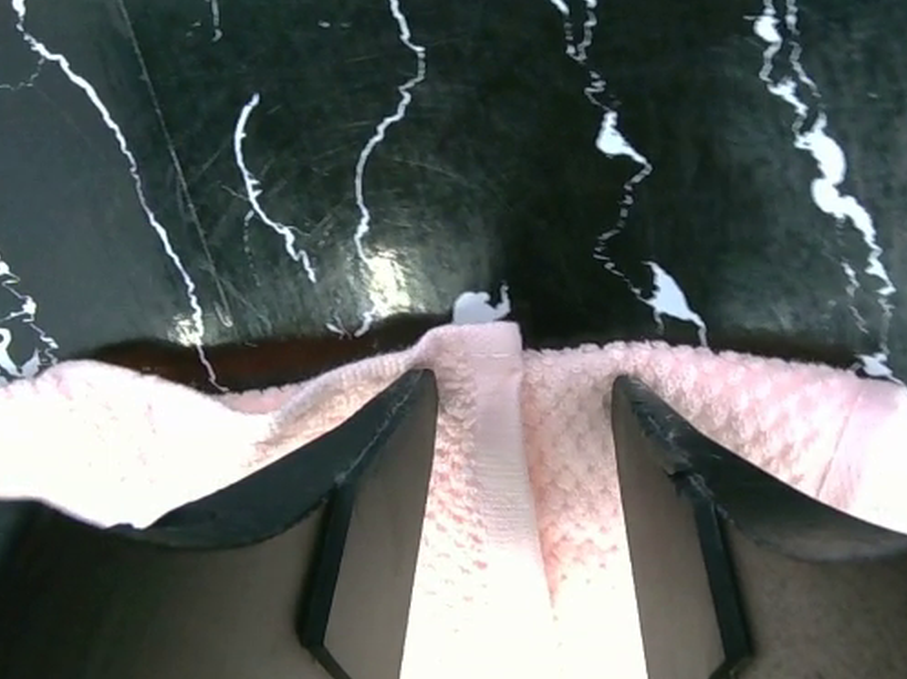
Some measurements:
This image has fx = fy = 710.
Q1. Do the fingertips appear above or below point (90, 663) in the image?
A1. Above.

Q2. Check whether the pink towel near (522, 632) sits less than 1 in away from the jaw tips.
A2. No.

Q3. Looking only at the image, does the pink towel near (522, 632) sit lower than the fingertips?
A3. Yes.

